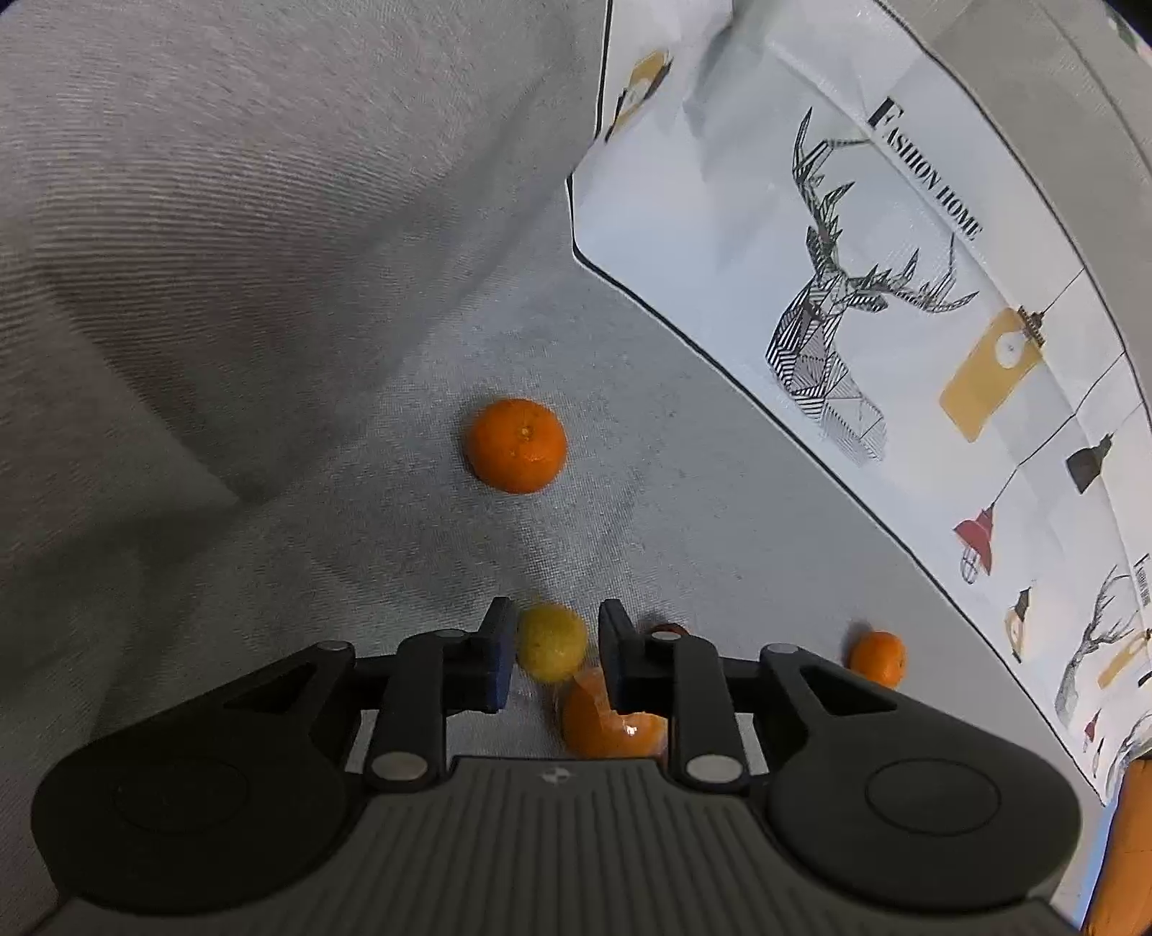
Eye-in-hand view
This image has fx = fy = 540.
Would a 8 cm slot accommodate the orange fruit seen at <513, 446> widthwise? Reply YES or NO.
YES.

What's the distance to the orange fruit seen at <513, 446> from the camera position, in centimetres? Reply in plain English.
The camera's distance to the orange fruit seen at <513, 446> comes out to 19.7 cm.

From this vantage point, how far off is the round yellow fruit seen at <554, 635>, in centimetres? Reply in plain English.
Measured from the camera, the round yellow fruit seen at <554, 635> is 18.3 cm away.

